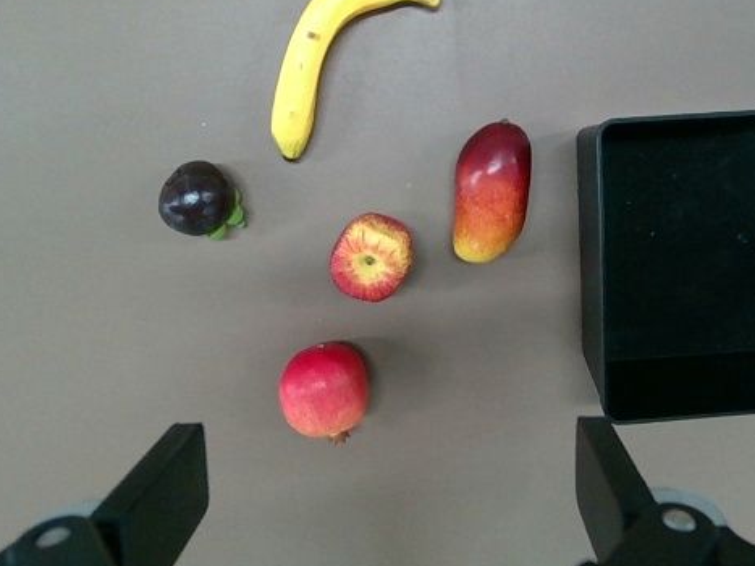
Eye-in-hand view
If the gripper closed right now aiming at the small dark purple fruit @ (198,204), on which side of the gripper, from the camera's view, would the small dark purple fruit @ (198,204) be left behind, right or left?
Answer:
Left
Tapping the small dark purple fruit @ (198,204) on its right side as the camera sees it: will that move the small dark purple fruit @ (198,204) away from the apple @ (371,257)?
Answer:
Yes
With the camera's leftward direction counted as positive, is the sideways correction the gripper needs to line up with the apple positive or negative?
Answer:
Positive
